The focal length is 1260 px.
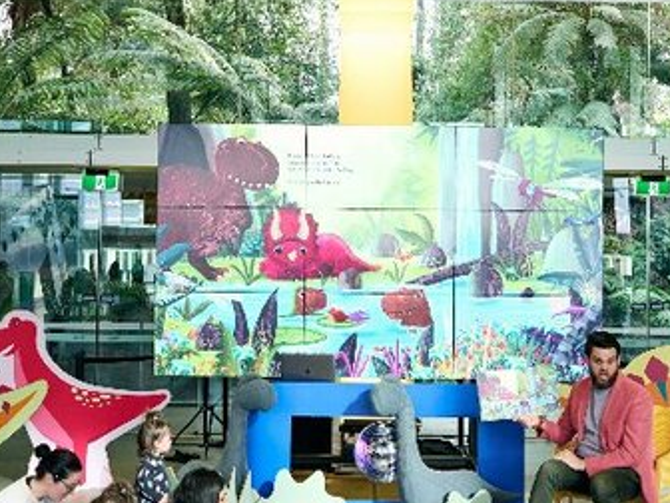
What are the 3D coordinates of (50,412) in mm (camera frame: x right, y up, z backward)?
(-2122, -1195, -9553)

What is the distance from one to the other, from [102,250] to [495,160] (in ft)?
15.3

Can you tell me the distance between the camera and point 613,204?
13.5 meters

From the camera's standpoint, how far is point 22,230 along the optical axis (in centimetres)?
1387

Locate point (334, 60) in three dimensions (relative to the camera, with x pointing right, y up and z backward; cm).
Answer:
(-1, 205, -1352)

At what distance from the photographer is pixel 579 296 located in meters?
11.7

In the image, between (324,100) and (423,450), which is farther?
(324,100)

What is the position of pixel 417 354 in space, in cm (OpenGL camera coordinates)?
(77, -94, -1171)

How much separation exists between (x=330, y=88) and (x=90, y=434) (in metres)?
5.26

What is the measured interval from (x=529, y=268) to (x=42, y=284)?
5.45m

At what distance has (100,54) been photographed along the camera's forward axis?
1348 cm

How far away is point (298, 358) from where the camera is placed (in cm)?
961

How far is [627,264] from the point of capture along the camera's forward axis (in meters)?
13.8

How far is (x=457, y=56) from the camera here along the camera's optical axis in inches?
523

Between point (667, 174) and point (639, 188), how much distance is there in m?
0.50

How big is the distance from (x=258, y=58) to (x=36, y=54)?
2336 millimetres

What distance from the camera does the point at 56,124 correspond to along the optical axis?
1307 cm

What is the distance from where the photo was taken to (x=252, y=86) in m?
13.5

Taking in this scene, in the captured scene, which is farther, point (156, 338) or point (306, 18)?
point (306, 18)

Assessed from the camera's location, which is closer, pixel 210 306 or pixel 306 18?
pixel 210 306

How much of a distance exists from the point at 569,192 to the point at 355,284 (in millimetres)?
2152
